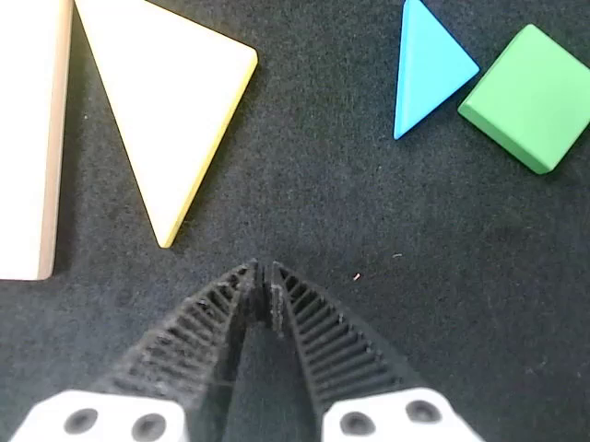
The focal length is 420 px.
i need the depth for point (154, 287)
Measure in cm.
That's 14.1 centimetres.
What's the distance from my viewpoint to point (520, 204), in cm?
It's roughly 14.3 centimetres from the lens.
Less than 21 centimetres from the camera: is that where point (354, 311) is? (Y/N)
Y.
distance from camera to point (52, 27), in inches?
Looks like 5.5 inches.
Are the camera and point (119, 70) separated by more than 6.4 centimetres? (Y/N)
Y.
